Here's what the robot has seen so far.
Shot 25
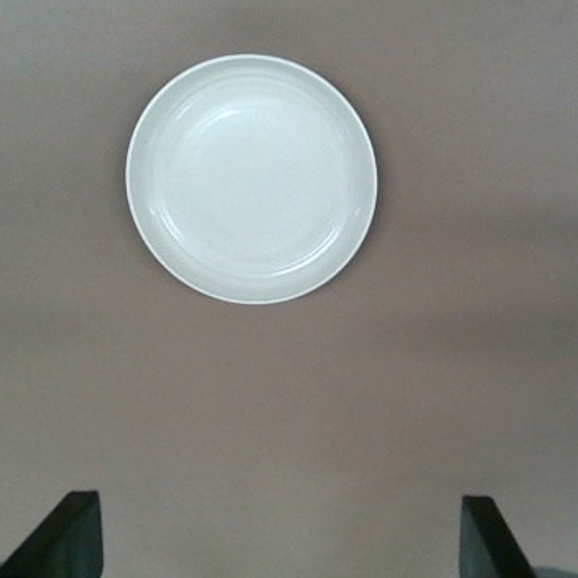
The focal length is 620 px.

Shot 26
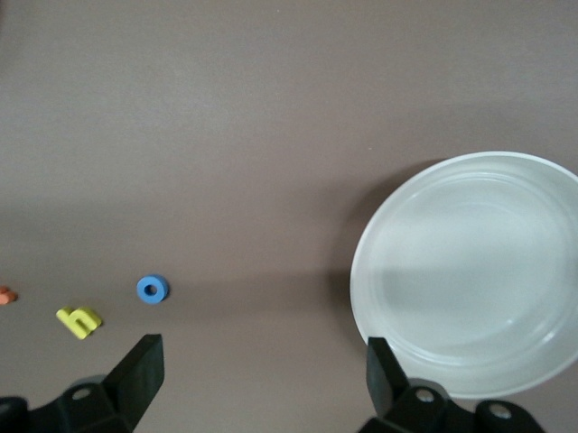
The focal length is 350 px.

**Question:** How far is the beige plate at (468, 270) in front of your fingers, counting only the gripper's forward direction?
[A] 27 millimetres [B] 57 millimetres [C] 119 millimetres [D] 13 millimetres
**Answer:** [C]

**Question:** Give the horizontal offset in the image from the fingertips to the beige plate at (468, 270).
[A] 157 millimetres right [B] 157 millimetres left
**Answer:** [A]

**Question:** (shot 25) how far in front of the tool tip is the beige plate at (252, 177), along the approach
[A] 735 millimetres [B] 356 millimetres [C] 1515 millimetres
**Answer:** [B]

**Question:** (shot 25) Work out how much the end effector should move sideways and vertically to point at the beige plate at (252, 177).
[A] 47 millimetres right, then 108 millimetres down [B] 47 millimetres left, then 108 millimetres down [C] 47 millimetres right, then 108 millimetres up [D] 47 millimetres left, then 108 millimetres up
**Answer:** [D]

